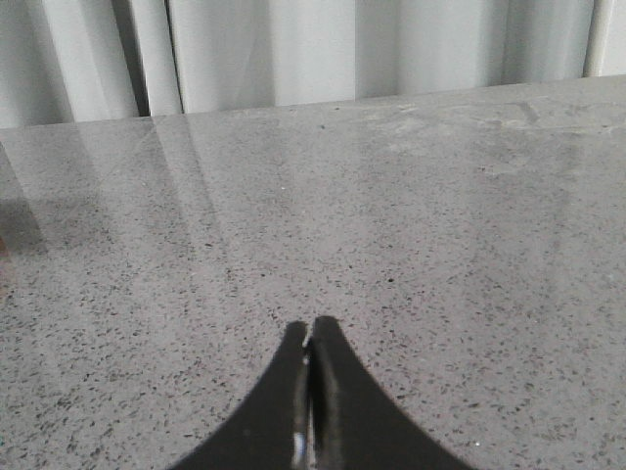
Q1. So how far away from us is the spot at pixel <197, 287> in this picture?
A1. 28.0 cm

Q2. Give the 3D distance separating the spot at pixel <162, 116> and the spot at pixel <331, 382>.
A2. 60.9 cm

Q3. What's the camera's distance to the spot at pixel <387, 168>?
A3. 41.6 cm

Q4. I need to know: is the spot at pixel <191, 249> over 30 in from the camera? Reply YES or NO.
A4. NO

